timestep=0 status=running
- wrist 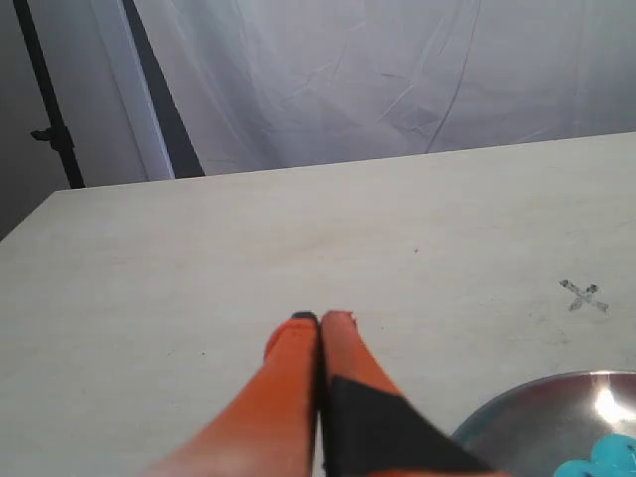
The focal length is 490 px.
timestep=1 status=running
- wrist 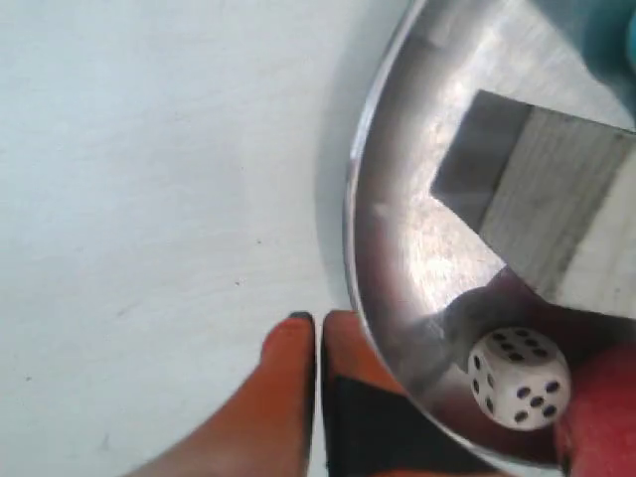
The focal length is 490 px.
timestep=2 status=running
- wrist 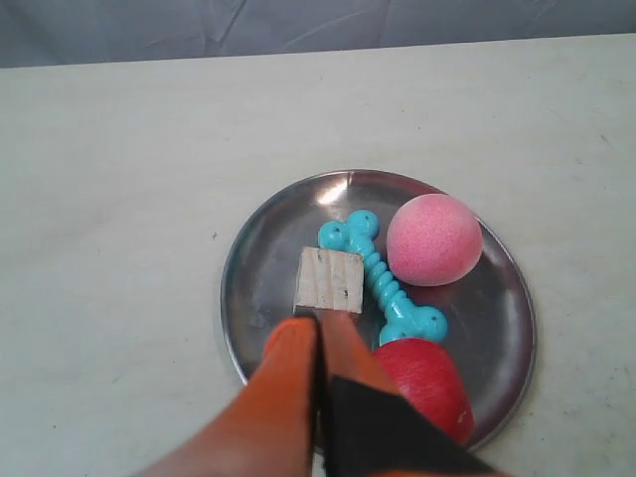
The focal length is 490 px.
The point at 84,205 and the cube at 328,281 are 23.1 cm apart.
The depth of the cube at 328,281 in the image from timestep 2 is 37.1 cm.
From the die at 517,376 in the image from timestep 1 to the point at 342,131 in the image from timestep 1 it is 10.6 cm.
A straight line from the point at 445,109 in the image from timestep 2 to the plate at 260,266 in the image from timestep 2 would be 30.8 cm long.
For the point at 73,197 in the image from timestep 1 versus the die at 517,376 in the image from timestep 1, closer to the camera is the point at 73,197 in the image from timestep 1.
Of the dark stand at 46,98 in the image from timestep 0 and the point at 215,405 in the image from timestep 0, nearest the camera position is the point at 215,405 in the image from timestep 0.
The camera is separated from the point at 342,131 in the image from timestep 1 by 15.5 cm.
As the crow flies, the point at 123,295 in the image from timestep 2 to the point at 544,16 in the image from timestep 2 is 75.0 cm.
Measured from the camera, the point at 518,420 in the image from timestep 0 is 28.9 cm away.
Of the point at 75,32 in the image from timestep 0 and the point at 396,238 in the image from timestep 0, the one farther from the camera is the point at 75,32 in the image from timestep 0.
